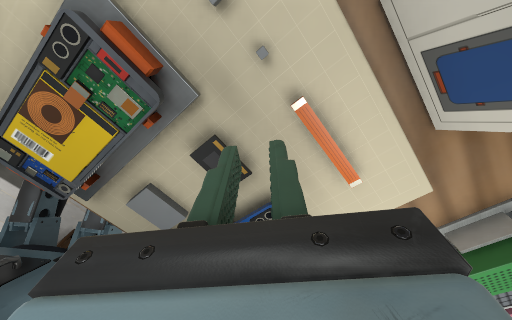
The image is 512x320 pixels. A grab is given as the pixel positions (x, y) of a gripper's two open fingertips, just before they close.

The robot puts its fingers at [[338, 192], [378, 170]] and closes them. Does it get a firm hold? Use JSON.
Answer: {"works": false, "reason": "off_balance"}

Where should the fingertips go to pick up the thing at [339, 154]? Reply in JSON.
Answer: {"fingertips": [[311, 153], [344, 132]]}

